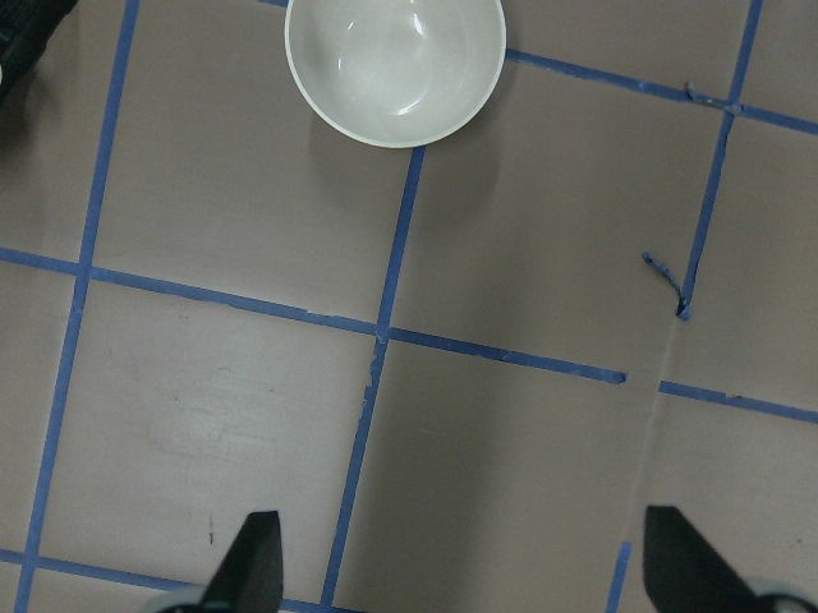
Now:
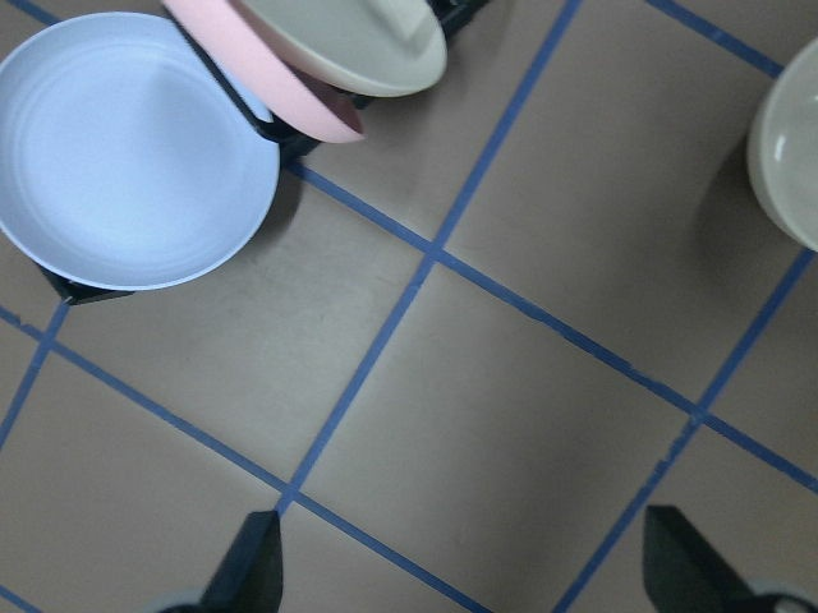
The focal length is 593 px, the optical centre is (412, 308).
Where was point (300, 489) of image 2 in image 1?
[40, 551]
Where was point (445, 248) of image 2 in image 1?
[93, 264]
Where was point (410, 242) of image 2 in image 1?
[58, 269]
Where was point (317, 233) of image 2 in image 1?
out of view
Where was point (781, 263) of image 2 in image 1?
[396, 174]
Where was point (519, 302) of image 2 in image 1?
[181, 288]
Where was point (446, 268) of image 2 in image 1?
[101, 282]
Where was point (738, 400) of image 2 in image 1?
[411, 307]
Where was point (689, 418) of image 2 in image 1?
[376, 338]
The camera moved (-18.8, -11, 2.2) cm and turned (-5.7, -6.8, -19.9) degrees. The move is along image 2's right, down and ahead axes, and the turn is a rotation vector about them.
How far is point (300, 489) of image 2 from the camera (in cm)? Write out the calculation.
In image 1: (40, 551)
Lens distortion: small
With the camera's turn undone = (40, 551) rotated by (5.7, 6.8, 19.9) degrees = (94, 357)
Parallax in x = 94 − 300 = -206 px
Pixels from centre = 94 − 412 = -318 px
Depth = (focal length × move right − pixels from centre × move ahead) ÷ parallax = (593 × (-18.8) − (-318) × 2.2) ÷ (-206) = (-11148.4 − (-699.6)) ÷ (-206) = -10448.8 ÷ (-206) = 50.7 cm
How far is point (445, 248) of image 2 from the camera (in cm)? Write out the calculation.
In image 1: (93, 264)
Lens distortion: small
With the camera's turn undone = (93, 264) rotated by (5.7, 6.8, 19.9) degrees = (214, 118)
Parallax in x = 214 − 445 = -231 px
Pixels from centre = 214 − 412 = -198 px
Depth = (focal length × move right − pixels from centre × move ahead) ÷ parallax = (593 × (-18.8) − (-198) × 2.2) ÷ (-231) = (-11148.4 − (-435.6)) ÷ (-231) = -10712.8 ÷ (-231) = 46.4 cm
